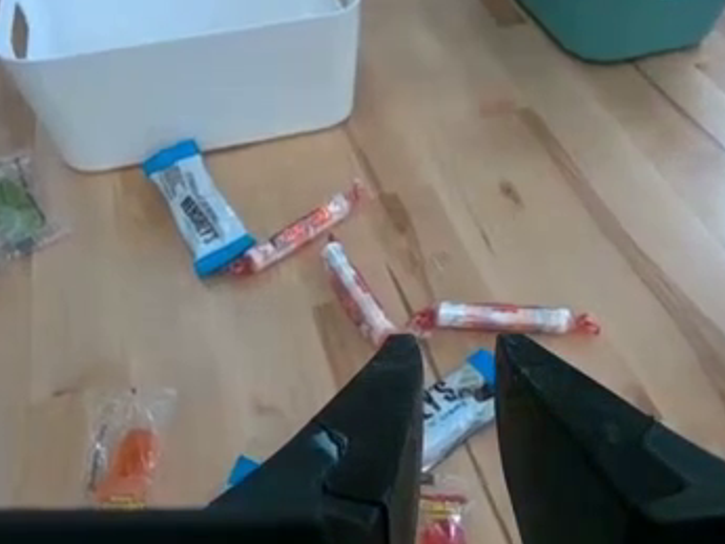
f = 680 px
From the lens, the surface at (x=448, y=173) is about 15.7 inches away.
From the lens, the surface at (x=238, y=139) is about 16.3 inches away.
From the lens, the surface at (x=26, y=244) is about 14.6 inches away.
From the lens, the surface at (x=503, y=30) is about 19.6 inches away.
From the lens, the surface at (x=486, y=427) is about 11.5 inches away.
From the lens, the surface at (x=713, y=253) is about 13.8 inches away.
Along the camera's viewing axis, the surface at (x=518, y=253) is 14.1 inches out.
